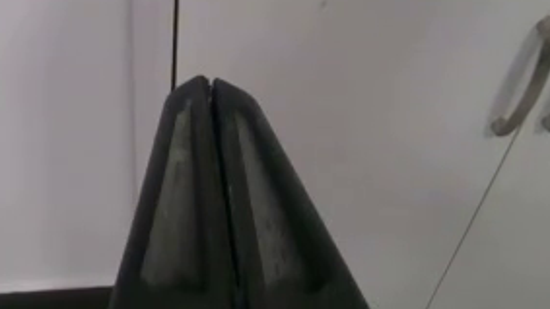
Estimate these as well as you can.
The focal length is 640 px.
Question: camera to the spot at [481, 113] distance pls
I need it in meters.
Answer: 0.417 meters

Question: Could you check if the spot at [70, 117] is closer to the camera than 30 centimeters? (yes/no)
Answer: no

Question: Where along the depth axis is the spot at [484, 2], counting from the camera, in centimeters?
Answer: 35.5 centimeters

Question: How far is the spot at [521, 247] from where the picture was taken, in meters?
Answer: 0.544 meters

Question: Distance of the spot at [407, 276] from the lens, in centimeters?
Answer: 54.0 centimeters

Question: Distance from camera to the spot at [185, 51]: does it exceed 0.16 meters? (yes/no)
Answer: yes

